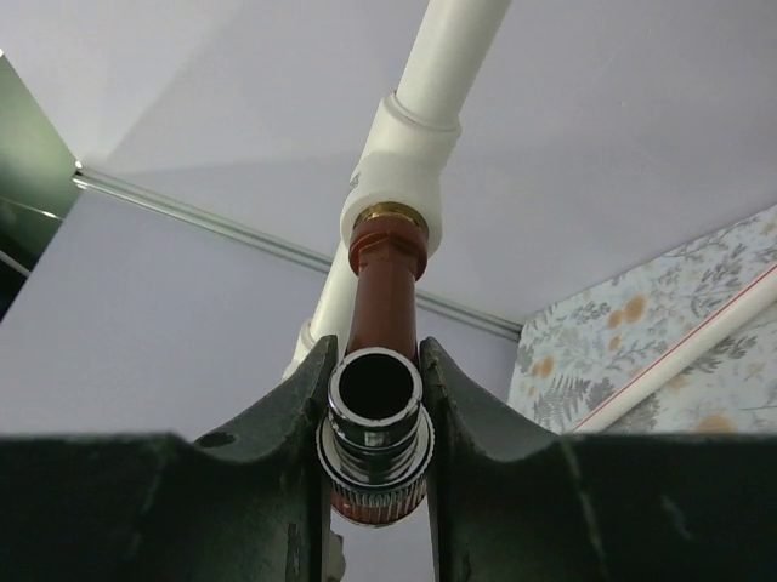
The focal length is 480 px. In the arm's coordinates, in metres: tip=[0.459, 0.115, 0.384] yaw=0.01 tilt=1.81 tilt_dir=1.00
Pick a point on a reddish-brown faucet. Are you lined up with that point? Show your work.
Reddish-brown faucet: pixel (385, 285)
Spot straight below the gripper: right of the picture
Error right in the picture ≈ 0.021 m, after correcting for the viewing angle (in raw pixels, the point is left of the landing spot)
Error up in the picture ≈ -0.006 m
Picture right, in the arm's axes = (cos(yaw), sin(yaw)) = (cos(0.01), sin(0.01)) = (1.000, 0.010)
Picture up, in the arm's axes = (-sin(yaw), cos(yaw)) = (-0.010, 1.000)
Move = error right · picture right + error up · picture up = 0.021 · (1.000, 0.010) + (-0.006) · (-0.010, 1.000) = (0.021, -0.006) m
Target = tip + move = (0.459, 0.115) + (0.021, -0.006) = (0.480, 0.109) m
Distance to move = √(0.021² + (-0.006)²) = 0.022 m
Lined up (within 0.02 m)? 0.022 ≥ 0.02, so no
